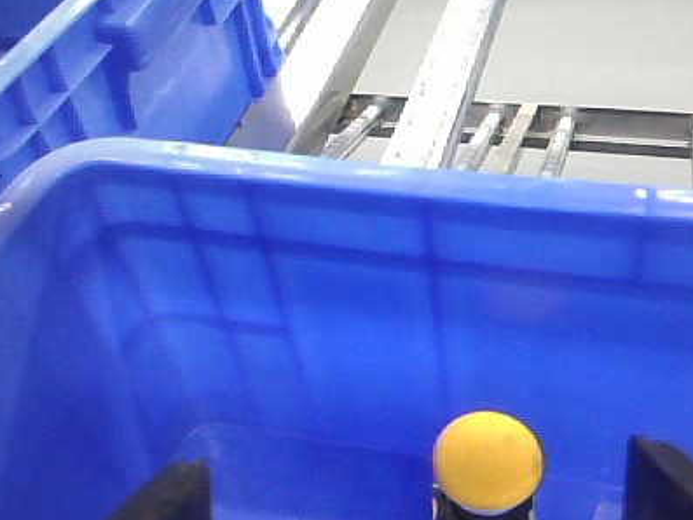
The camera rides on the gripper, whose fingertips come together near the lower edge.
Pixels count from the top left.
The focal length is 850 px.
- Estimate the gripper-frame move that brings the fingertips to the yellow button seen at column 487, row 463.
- right: 27 millimetres, then down: 88 millimetres, then forward: 151 millimetres
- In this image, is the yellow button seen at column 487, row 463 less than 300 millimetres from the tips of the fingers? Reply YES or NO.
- YES
